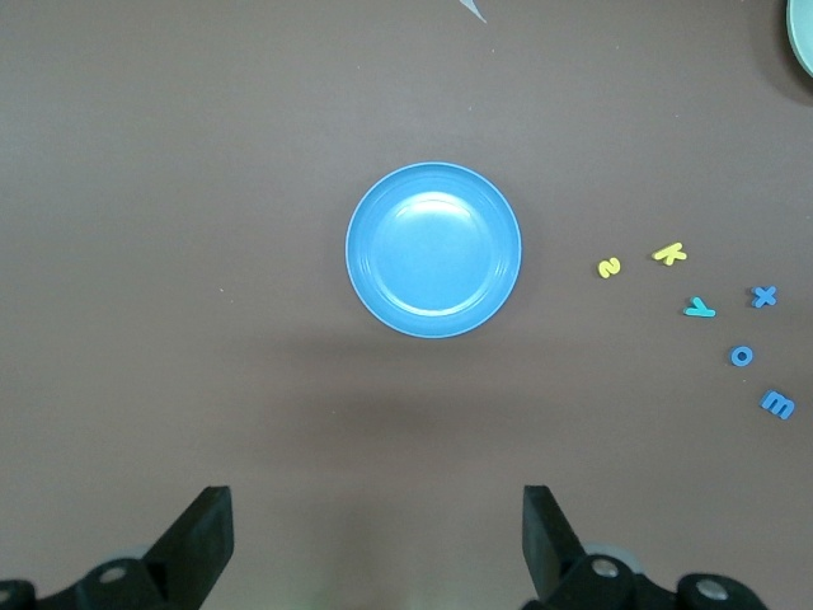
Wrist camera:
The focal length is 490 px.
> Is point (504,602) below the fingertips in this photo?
Yes
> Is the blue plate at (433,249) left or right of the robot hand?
Right
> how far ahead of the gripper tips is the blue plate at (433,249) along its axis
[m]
0.415 m
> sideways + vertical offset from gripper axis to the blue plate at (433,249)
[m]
Right by 0.036 m, up by 0.097 m
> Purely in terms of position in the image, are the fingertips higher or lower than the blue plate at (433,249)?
Lower
